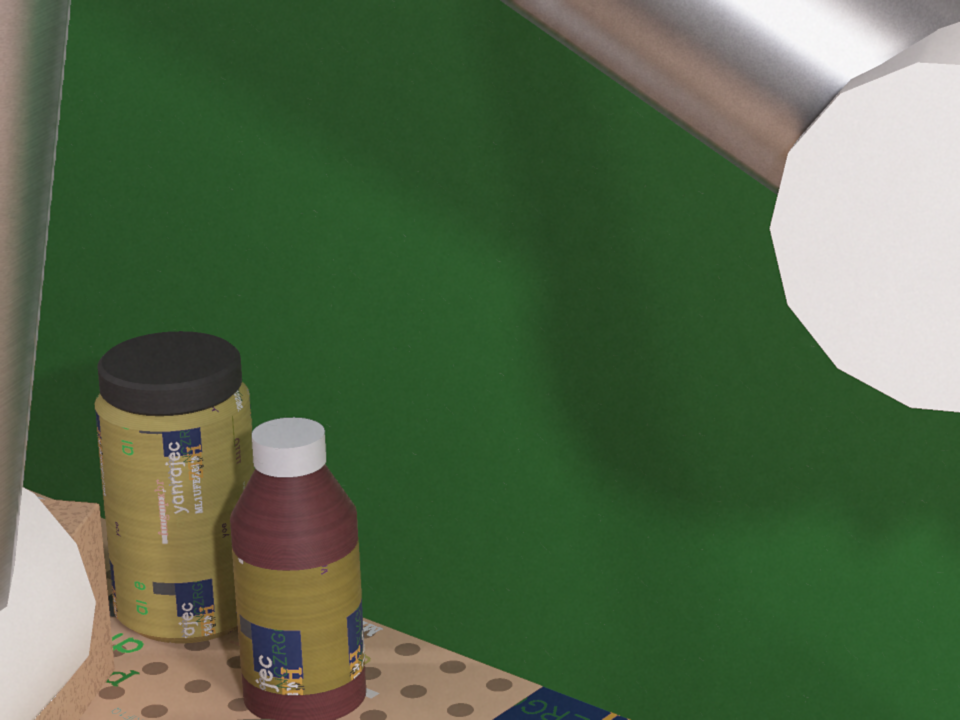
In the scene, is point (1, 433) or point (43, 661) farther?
point (43, 661)

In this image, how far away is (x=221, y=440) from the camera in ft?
4.001

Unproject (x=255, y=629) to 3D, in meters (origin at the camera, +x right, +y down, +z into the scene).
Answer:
(-0.094, 0.112, 1.176)

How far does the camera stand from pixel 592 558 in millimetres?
1370

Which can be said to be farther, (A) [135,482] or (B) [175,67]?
(B) [175,67]

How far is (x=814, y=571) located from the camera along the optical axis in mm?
1282

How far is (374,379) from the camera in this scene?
4.686 ft

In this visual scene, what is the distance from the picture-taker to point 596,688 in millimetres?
1399

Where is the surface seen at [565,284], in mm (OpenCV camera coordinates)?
(40, -35, 1322)

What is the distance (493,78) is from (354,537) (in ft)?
0.828

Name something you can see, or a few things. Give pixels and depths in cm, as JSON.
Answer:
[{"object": "jar", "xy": [173, 480], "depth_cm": 121.7}]

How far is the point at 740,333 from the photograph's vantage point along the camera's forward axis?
1264mm

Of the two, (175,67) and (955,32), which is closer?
(955,32)

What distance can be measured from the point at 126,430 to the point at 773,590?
1.020ft

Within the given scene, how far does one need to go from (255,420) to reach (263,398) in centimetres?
1.6

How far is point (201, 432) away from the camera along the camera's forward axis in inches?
47.71

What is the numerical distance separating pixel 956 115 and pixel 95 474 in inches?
37.66

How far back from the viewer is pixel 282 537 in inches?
45.40
